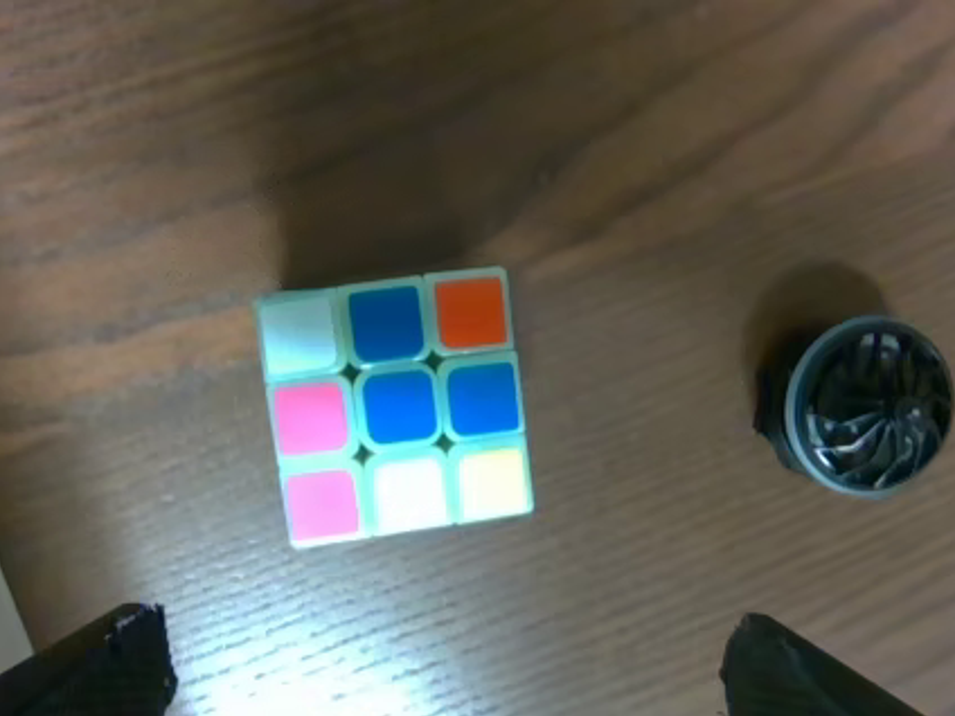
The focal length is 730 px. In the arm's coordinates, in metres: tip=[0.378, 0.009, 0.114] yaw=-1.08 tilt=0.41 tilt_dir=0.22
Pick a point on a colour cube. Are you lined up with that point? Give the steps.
Colour cube: at (388, 352)
Going straight down, the gripper lands at: (404, 547)
Gap right in the picture ≈ -0.004 m
Gap up in the picture ≈ 0.044 m
Picture right, in the arm's axes = (cos(yaw), sin(yaw)) = (cos(-1.08), sin(-1.08)) = (0.471, -0.882)
Picture up, in the arm's axes = (-sin(yaw), cos(yaw)) = (0.882, 0.471)
Move = gap right · picture right + gap up · picture up = -0.004 · (0.471, -0.882) + 0.044 · (0.882, 0.471) = (0.037, 0.024) m
New position = tip + move = (0.378, 0.009) + (0.037, 0.024) = (0.415, 0.033) m
Length of the move = √(0.037² + 0.024²) = 0.044 m
Lined up (within 0.02 m)? 0.044 ≥ 0.02, so no
